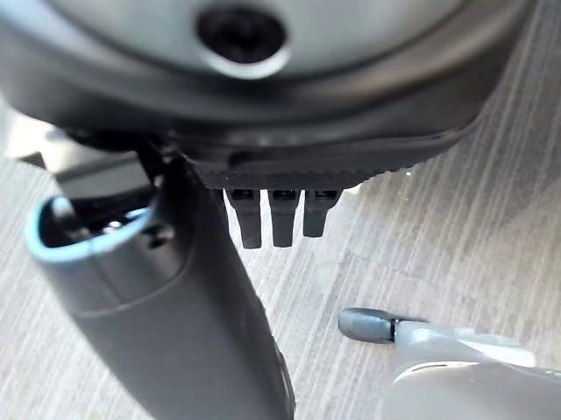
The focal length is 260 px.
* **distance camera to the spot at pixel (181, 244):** 4.9 centimeters
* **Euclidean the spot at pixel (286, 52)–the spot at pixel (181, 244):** 3.8 centimeters
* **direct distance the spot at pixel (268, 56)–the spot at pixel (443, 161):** 65.6 centimeters
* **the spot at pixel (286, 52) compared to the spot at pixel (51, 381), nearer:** the spot at pixel (286, 52)
